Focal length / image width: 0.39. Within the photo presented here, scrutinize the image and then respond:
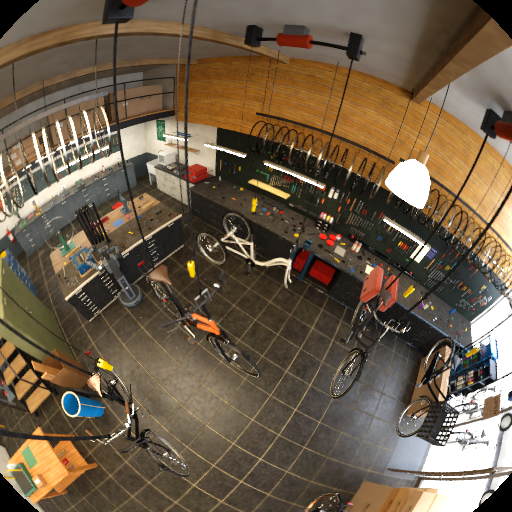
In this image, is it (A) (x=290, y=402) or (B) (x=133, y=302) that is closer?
(A) (x=290, y=402)

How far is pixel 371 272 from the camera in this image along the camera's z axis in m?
2.625

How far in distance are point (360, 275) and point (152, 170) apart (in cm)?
643.6

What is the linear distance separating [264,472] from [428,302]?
4199mm

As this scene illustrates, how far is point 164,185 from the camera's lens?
5480 mm

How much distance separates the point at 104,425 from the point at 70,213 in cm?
563.5

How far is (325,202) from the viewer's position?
372.3cm

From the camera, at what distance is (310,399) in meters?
2.538

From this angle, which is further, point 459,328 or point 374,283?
point 459,328

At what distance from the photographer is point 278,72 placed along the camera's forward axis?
2.563 metres

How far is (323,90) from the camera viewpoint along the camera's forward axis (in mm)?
2424

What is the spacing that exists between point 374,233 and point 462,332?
316.5 cm

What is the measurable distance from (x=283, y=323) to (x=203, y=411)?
6.623 ft

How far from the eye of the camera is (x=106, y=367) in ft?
4.130

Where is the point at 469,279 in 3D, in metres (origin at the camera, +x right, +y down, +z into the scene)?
(4.280, 0.471, 2.400)

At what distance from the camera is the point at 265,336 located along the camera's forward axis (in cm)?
323.7

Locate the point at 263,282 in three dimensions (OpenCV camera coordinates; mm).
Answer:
(150, 528, 4006)

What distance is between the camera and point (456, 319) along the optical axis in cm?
272.2

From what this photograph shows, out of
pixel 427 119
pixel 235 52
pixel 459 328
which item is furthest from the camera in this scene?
pixel 459 328

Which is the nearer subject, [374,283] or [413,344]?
[374,283]

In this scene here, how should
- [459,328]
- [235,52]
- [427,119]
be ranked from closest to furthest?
[427,119], [235,52], [459,328]

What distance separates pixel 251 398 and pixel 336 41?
4533 millimetres

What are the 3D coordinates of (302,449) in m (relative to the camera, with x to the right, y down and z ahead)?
(0.686, 2.854, 1.951)
